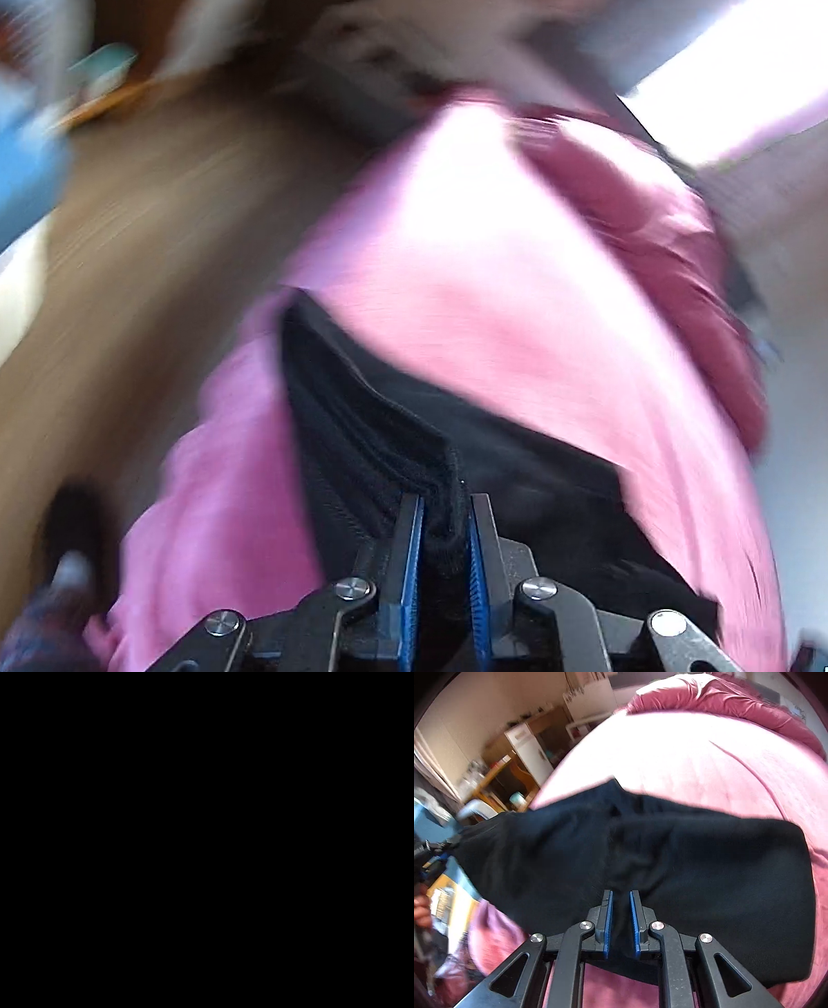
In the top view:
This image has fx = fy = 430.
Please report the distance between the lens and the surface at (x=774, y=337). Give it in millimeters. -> 1979 mm
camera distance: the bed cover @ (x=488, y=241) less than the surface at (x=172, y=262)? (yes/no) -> yes
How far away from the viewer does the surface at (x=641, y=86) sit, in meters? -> 1.474 m
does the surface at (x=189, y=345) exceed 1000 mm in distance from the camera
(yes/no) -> no
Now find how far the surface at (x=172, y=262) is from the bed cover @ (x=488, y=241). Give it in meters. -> 0.653 m
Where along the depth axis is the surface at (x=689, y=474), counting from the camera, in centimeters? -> 61.2 cm
